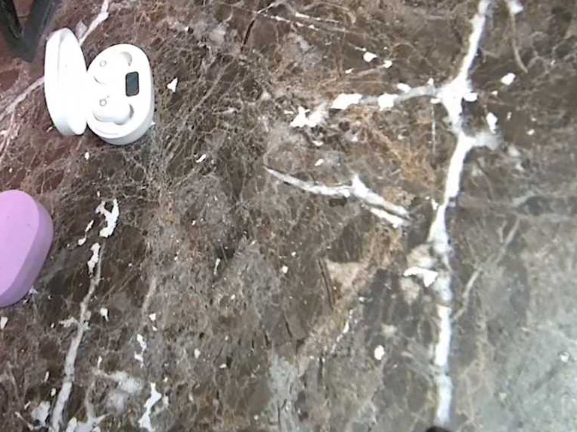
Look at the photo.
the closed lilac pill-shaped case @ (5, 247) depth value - 24.3 cm
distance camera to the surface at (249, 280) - 26.0 cm
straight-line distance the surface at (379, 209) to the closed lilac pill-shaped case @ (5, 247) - 19.2 cm
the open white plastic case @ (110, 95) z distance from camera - 27.3 cm
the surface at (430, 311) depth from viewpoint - 25.3 cm
